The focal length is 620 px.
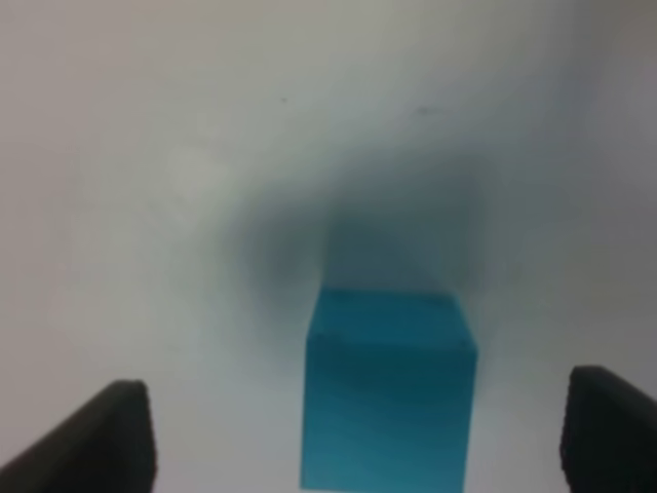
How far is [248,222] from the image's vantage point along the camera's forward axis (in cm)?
17.4

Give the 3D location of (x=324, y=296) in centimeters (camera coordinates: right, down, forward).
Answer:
(0.0, 1.3, 17.2)

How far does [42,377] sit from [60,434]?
0.339 feet

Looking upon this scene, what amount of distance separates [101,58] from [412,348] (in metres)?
0.112

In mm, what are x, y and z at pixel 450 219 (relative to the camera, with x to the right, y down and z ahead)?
(34, -9, 170)

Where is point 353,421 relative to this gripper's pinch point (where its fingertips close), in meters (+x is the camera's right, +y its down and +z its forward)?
(0.002, 0.008, 0.022)

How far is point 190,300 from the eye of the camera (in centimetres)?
18.0

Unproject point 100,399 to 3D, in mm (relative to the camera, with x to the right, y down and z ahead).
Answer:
(-39, 25, 107)

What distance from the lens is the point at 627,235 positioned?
0.550 feet

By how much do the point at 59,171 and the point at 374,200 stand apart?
0.088m

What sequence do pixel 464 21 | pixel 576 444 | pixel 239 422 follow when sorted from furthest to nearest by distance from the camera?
pixel 239 422
pixel 464 21
pixel 576 444

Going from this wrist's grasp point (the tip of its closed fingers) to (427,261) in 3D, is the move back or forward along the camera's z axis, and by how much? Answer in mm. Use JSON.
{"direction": "forward", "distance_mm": 54}

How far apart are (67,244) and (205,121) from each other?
54 millimetres

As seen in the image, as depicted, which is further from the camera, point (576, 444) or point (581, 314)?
point (581, 314)

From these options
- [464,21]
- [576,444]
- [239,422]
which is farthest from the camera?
[239,422]

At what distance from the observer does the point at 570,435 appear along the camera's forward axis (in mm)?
117

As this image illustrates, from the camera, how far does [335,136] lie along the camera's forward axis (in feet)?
0.549

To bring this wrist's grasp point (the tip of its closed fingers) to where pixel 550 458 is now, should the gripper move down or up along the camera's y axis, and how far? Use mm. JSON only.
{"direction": "down", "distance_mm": 30}

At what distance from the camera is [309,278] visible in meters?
0.177

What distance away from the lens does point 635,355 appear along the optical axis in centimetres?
17.4

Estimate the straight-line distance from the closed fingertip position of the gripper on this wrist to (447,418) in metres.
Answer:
0.031

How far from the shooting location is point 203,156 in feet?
0.561

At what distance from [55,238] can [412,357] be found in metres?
0.108

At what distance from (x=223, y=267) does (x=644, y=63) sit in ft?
0.405

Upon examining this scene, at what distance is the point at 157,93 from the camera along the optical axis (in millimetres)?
168
